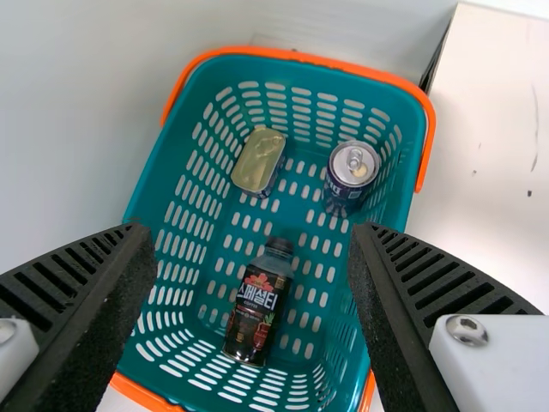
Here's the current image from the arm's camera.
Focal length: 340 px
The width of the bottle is 6.3 centimeters.
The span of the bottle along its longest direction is 15.9 centimeters.
